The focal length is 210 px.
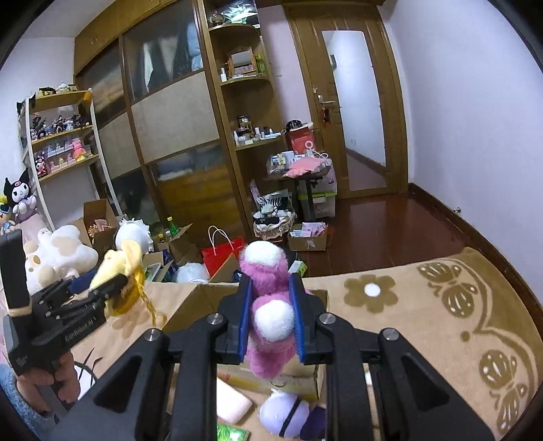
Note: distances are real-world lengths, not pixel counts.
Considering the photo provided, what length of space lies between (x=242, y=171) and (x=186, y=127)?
49.0 centimetres

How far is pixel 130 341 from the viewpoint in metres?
0.37

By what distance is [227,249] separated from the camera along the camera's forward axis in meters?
0.99

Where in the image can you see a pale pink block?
(232, 404)

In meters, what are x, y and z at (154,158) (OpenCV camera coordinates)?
(-0.840, -0.481, 1.295)

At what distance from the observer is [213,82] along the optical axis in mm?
1026

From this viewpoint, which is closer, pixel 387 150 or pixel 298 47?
pixel 298 47

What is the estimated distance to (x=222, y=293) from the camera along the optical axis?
0.37 meters

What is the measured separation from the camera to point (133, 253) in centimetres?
21.0

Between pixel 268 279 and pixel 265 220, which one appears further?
pixel 265 220

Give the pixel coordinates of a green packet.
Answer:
(231, 433)

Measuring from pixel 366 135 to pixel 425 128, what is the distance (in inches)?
22.83

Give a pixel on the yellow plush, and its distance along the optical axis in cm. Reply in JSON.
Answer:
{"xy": [119, 261], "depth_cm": 19.4}

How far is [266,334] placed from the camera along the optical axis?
8.8cm

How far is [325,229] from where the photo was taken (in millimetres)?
1269

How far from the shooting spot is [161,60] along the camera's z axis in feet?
3.22

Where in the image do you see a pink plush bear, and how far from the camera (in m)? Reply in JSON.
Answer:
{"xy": [270, 305], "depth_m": 0.094}

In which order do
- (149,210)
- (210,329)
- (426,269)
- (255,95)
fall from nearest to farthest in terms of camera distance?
1. (210,329)
2. (426,269)
3. (255,95)
4. (149,210)

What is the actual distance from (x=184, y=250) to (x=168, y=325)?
3.443ft

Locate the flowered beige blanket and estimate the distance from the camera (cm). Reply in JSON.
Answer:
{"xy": [424, 315], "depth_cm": 28.6}

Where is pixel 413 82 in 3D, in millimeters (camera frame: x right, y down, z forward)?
(1250, -1254, 1182)

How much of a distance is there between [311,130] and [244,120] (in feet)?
1.97
